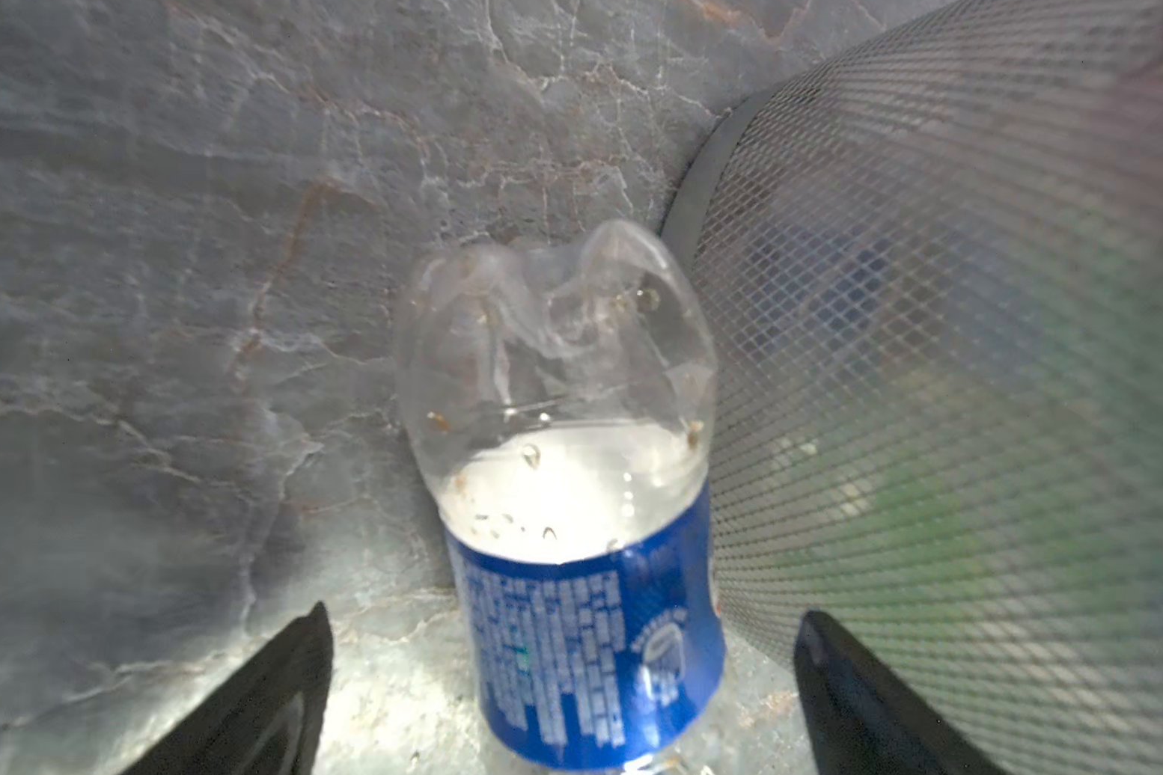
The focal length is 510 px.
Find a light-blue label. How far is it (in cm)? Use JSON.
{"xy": [598, 639], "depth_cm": 8.7}
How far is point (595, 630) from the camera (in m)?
0.09
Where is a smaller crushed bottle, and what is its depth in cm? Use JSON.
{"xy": [563, 555], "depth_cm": 8.4}
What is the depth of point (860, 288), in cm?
10.4
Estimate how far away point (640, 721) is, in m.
0.09
